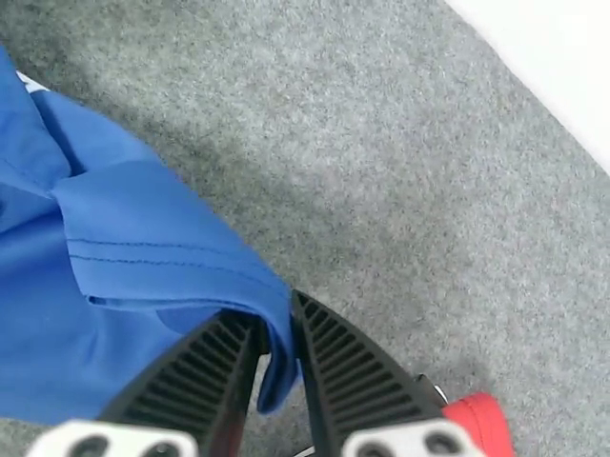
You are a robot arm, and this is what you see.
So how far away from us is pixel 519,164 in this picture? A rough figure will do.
0.36 m
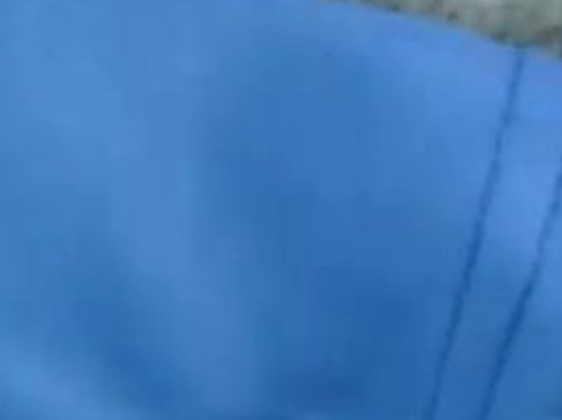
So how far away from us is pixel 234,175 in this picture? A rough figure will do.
0.13 m
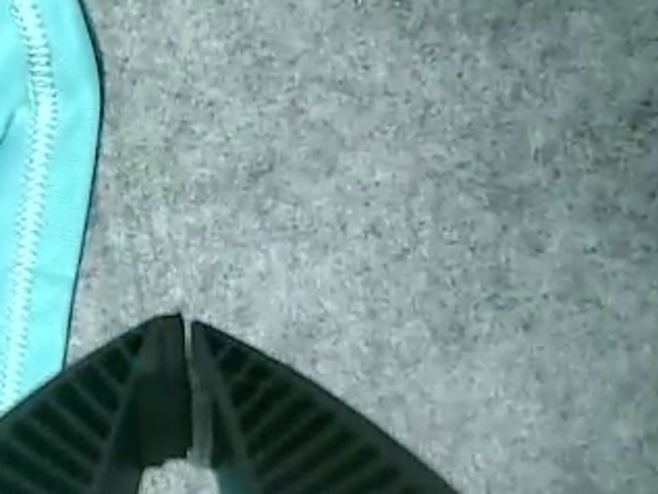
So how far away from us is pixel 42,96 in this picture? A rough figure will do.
0.20 m
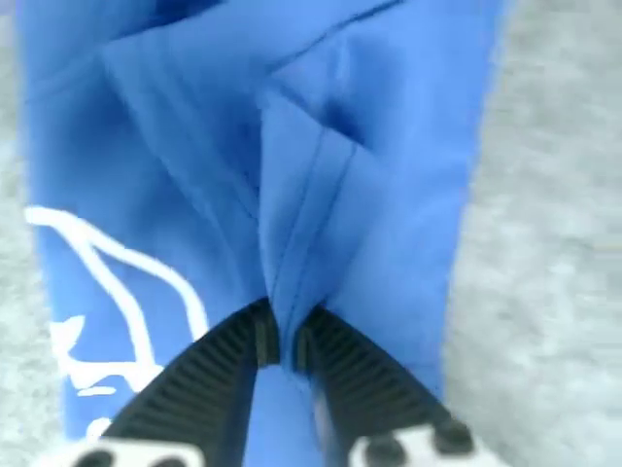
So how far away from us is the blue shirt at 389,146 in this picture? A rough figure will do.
0.12 m
